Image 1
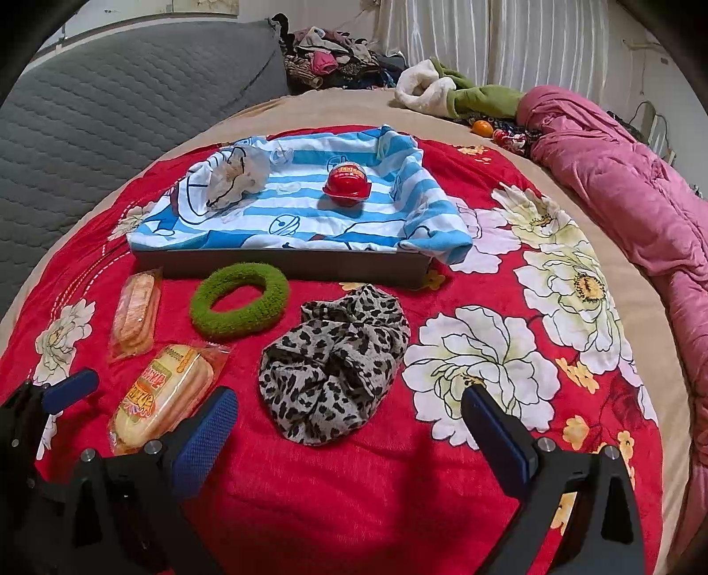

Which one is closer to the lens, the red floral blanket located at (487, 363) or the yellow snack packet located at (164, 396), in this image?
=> The yellow snack packet.
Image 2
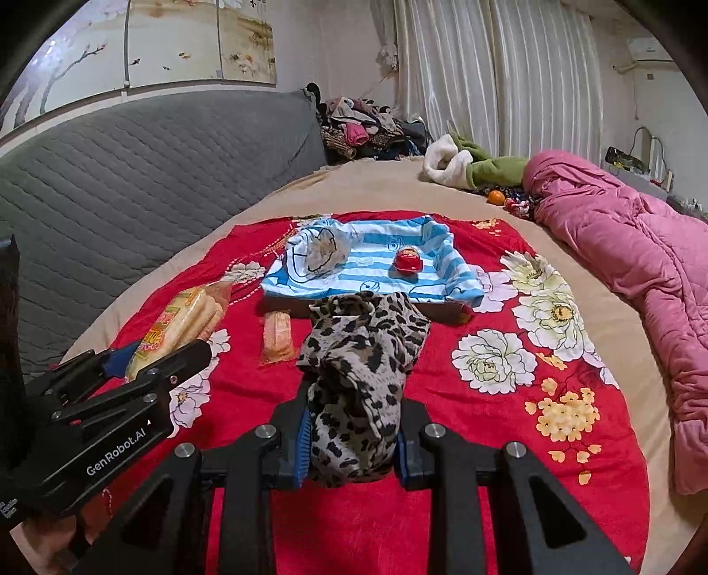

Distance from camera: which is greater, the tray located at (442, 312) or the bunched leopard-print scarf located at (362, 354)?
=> The tray.
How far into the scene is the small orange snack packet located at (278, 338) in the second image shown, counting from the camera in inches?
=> ~13.7 inches.
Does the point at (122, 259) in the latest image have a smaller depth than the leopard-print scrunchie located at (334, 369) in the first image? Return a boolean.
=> False
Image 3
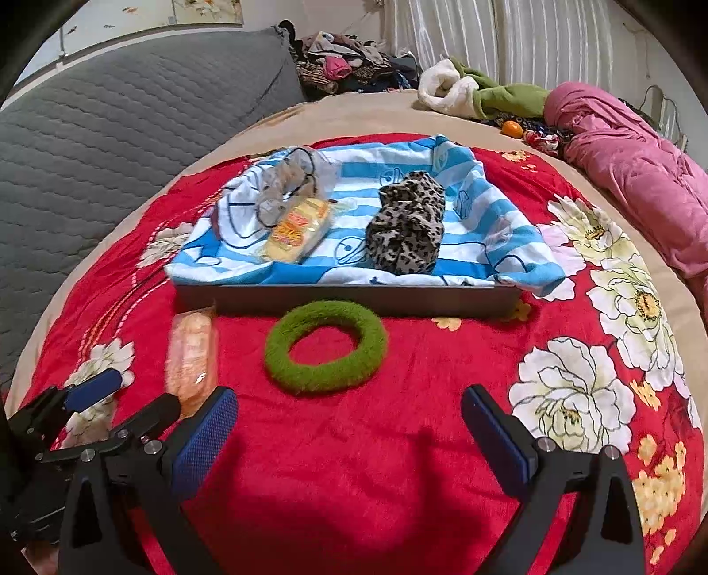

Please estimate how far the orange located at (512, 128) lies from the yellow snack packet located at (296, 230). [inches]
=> ~29.2 inches.
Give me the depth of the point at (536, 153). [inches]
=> ~18.1 inches.
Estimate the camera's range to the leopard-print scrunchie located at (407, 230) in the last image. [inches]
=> ~8.0 inches.
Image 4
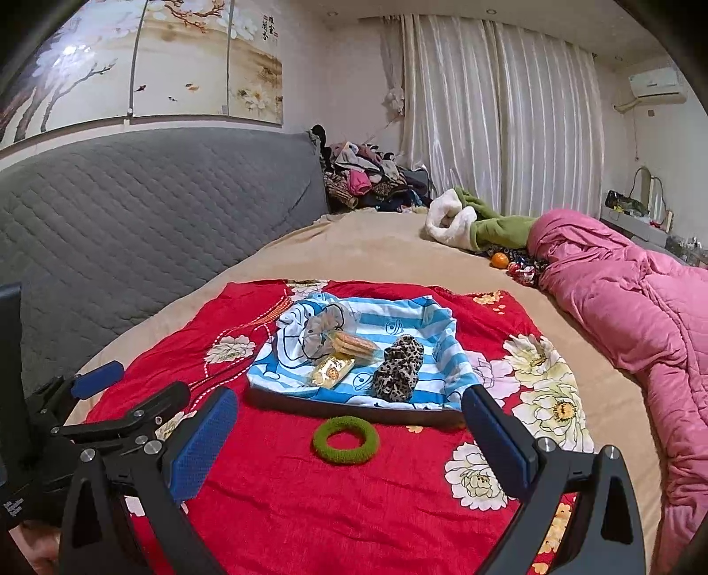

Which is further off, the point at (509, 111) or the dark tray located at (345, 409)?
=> The point at (509, 111).
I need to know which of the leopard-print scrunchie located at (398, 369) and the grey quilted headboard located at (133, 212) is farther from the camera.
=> The grey quilted headboard.
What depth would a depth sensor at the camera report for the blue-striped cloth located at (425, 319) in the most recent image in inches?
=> ~19.8 inches.
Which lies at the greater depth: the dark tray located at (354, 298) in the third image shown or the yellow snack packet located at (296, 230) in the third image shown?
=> The yellow snack packet.
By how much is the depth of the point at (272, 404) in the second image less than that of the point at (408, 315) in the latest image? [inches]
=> 9.2 inches.
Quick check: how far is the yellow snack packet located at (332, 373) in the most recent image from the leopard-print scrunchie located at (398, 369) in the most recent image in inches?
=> ~4.1 inches.
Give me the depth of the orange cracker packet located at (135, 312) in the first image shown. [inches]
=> ~7.0 inches.
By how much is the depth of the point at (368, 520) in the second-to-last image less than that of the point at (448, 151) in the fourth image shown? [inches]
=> 78.8 inches.
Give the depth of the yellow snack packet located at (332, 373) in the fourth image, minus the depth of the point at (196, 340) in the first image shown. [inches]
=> 8.8 inches.
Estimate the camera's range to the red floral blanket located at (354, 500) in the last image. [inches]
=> ~9.5 inches.
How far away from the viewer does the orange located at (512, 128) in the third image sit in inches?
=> ~21.6 inches.
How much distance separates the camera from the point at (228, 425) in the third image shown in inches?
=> ~3.9 inches.
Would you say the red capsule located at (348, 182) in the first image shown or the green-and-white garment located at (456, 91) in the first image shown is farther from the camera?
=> The green-and-white garment.
